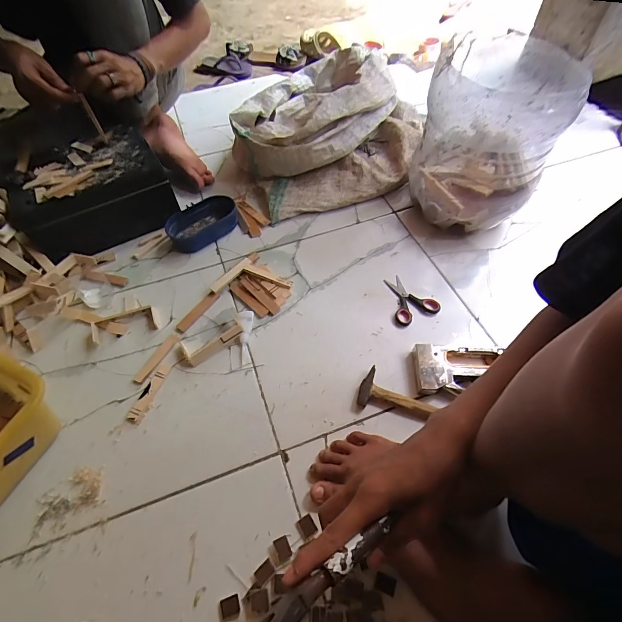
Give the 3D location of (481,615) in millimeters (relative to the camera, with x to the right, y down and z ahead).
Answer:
(179, 322, 371)

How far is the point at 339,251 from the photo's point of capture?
2.417ft

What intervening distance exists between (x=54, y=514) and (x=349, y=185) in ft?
2.551

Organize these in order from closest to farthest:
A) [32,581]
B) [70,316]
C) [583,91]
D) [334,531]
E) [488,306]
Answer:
[334,531], [32,581], [583,91], [70,316], [488,306]

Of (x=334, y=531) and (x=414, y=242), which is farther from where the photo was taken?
(x=414, y=242)

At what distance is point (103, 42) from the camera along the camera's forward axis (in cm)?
69.0

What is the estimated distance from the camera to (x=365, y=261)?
0.722 m

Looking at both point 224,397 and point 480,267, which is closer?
point 224,397

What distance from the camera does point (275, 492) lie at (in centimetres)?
48.8

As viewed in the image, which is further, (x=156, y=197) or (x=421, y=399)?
(x=156, y=197)

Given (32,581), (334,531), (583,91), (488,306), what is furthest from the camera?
(488,306)

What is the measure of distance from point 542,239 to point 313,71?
736mm

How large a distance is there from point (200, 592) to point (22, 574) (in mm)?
225

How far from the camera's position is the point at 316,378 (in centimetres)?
58.0

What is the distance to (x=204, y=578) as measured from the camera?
0.433 meters

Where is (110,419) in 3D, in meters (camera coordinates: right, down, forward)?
(-0.312, 0.169, 0.546)

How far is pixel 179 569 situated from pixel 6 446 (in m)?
0.269

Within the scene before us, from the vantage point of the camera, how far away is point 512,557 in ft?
1.311

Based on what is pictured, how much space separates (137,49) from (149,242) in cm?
38.2

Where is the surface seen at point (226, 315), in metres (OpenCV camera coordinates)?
(-0.157, 0.008, 0.653)

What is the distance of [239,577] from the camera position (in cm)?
43.1

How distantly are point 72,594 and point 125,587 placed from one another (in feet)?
0.207

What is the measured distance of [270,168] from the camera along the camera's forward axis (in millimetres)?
810
